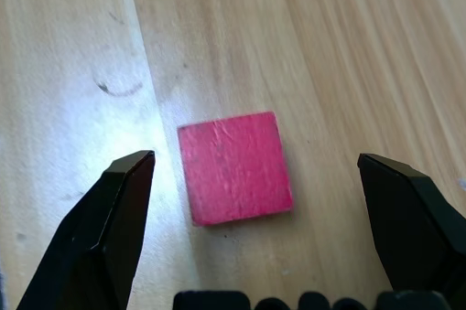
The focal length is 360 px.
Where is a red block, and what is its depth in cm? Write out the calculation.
Pixel: (235, 168)
Opposite edges: (227, 118), (244, 218)
Apparent span = sqrt((244 - 227)^2 + (218 - 118)^2) = 101 px
True span: about 4.0 cm
Depth = focal length * true span / apparent span = 360 * 4.0 / 101 = 14.3 cm
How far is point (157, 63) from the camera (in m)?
0.187
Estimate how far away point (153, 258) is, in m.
0.167
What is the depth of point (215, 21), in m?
0.192
